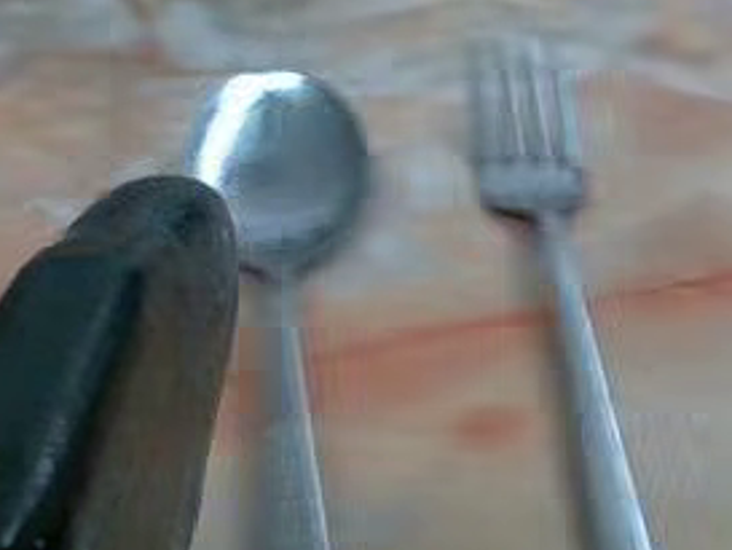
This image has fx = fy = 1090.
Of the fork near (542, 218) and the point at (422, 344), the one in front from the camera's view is the point at (422, 344).
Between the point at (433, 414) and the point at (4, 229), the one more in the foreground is the point at (433, 414).
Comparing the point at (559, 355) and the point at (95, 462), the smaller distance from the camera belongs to the point at (95, 462).
